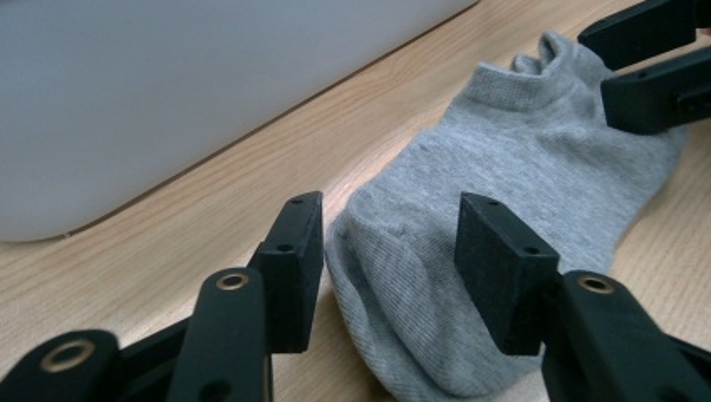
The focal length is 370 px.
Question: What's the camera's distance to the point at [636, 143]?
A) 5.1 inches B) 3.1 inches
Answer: A

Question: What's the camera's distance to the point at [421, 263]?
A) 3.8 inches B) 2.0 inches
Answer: A

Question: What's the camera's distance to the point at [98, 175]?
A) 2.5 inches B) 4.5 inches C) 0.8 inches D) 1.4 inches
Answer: B

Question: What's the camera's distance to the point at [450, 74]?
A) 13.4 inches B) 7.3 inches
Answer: B

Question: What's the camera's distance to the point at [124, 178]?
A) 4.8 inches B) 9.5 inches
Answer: A

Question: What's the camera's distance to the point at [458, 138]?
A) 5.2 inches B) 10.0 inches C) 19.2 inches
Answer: A

